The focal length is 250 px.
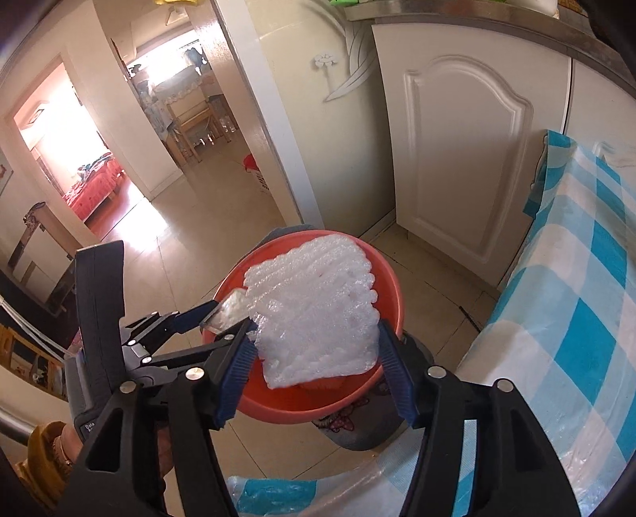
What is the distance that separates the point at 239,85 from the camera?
375 mm

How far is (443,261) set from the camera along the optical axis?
0.76 meters

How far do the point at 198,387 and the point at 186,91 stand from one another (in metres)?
2.37

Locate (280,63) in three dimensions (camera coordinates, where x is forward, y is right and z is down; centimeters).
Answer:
(37.4, -8.2, -41.0)

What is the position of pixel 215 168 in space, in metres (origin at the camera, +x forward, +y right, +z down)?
(1.811, -0.876, -0.798)

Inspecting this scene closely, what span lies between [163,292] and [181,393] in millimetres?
1288

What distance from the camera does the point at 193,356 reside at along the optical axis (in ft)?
0.41

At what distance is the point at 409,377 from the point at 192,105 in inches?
97.63

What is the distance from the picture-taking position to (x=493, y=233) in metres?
0.48

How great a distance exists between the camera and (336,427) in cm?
35.8

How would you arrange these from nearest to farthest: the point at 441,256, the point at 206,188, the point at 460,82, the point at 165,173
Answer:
the point at 460,82 → the point at 441,256 → the point at 206,188 → the point at 165,173

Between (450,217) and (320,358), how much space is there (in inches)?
23.54

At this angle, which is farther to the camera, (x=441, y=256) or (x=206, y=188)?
(x=206, y=188)

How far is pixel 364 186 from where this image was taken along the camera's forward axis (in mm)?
740

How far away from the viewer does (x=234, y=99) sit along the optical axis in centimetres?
46.7

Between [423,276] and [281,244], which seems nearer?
[281,244]

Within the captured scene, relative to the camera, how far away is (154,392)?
0.07m
